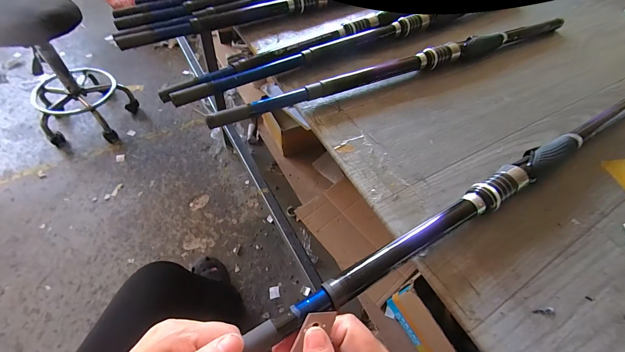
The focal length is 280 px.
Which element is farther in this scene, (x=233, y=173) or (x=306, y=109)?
(x=233, y=173)

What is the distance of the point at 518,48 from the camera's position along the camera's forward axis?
478mm

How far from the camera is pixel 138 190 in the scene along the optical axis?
1.158m

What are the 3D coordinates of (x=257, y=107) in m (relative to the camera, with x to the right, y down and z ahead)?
(-0.061, -0.076, 0.315)

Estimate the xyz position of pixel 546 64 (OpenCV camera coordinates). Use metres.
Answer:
(0.377, -0.179, 0.459)

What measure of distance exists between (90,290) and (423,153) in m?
1.118

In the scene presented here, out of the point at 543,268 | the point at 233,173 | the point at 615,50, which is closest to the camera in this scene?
the point at 543,268

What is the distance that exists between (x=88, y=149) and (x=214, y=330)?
1.440 m

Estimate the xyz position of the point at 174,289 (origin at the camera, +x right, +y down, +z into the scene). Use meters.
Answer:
(-0.288, 0.237, 0.594)

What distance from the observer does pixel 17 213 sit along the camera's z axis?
105.9 centimetres

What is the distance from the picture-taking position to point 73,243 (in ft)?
3.373

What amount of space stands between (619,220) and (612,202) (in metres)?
0.022

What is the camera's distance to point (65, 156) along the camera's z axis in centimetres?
122.8

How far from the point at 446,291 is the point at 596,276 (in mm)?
140

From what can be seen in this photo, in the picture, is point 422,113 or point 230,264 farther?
point 230,264

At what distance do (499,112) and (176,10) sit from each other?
478 millimetres

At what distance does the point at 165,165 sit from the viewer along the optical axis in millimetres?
1248

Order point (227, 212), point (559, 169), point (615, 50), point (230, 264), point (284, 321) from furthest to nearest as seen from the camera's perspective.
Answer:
point (227, 212), point (230, 264), point (615, 50), point (559, 169), point (284, 321)

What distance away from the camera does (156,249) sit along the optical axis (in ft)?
3.360

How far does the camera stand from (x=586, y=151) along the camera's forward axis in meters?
0.332

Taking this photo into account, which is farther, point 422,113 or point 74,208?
point 74,208

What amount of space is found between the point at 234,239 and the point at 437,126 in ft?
2.946

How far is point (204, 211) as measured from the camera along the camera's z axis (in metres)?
1.131
